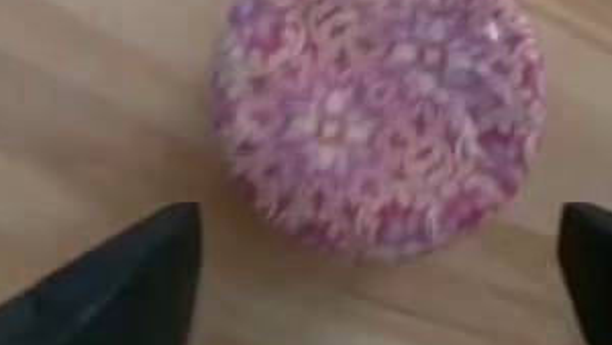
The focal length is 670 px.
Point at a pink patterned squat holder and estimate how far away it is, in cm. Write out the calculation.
Position in the image: (380, 113)
Edges: (232, 165), (525, 18)
Apparent span = sqrt((525 - 232)**2 + (165 - 18)**2) = 328 px
Actual span ~ 5.8 cm
Depth = focal length * actual span / apparent span = 670 * 5.8 / 328 = 11.8 cm
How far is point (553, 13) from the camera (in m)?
0.164
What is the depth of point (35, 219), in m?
0.156
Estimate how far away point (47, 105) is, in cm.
15.5
